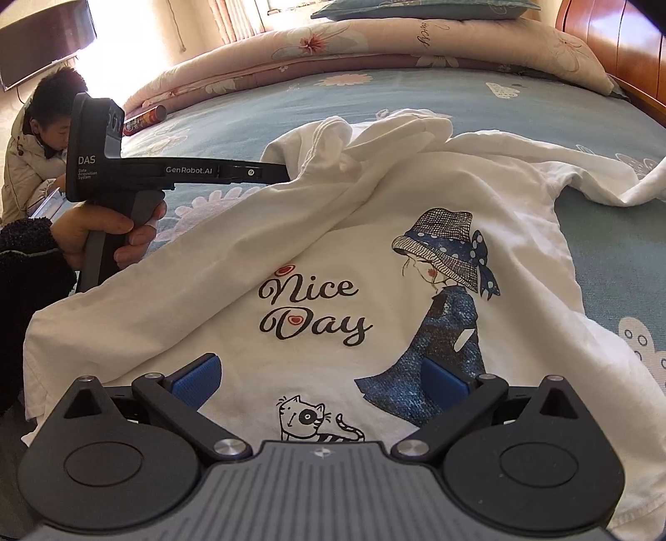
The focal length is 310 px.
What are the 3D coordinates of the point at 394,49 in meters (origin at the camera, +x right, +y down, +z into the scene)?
(0.201, -0.665, 0.668)

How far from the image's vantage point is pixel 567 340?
11.4 cm

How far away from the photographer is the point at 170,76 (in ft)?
3.012

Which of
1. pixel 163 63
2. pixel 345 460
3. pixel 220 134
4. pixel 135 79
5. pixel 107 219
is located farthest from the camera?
pixel 163 63

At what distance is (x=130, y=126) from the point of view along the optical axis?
3.040ft

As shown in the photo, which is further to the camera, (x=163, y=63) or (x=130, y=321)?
(x=163, y=63)

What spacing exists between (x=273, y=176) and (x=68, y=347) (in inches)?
7.87

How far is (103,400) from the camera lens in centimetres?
6.6

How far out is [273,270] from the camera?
210 mm

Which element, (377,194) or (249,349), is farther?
(377,194)

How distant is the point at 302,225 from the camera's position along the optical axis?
0.212 m

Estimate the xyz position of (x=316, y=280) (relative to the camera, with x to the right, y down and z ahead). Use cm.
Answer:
(-0.4, -0.4, 20.3)

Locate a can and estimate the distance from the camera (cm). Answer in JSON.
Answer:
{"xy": [143, 120], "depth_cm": 90.2}

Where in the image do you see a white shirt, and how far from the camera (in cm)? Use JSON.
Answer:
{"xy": [334, 257], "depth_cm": 21.3}

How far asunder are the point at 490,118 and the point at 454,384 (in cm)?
42.9

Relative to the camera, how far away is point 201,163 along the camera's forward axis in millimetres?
204

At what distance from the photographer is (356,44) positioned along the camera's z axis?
68.6 centimetres

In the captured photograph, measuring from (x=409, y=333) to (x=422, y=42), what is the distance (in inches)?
33.62

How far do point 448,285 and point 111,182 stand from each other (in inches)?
9.88
